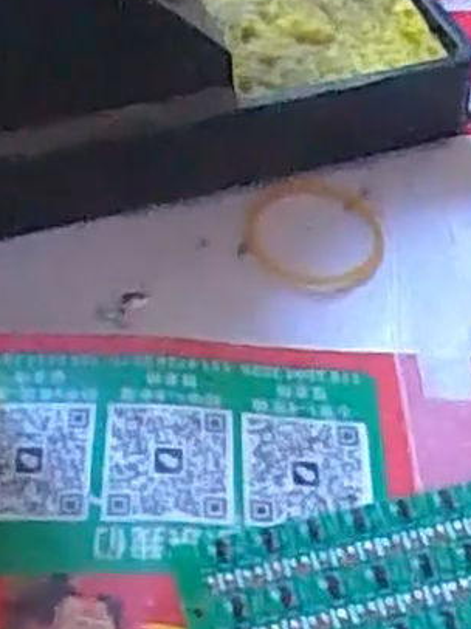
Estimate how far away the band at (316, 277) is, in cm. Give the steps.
Edges: (241, 236), (384, 236)
Physical size ≈ 3.3 cm
Apparent size = 384 − 241 = 143 px
Focal length ≈ 1080 px
Distance from the camera = focal length × physical size / apparent size = 1080 × 3.3 / 143 = 24.9 cm
